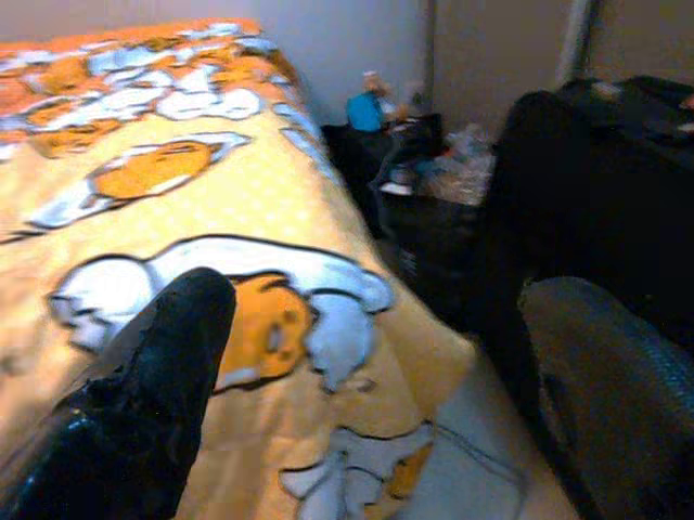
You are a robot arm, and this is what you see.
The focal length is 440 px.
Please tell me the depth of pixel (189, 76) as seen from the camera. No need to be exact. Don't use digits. Thirty-three inches
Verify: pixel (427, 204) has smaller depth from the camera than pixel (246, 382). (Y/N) N
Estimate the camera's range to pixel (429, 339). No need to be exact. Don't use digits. Twenty-one inches
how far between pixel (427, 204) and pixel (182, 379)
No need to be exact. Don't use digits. Forty inches
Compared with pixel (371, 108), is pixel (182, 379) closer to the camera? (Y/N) Y
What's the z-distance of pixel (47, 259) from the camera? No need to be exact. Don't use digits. Seventeen inches
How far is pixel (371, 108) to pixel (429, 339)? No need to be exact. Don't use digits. Forty inches
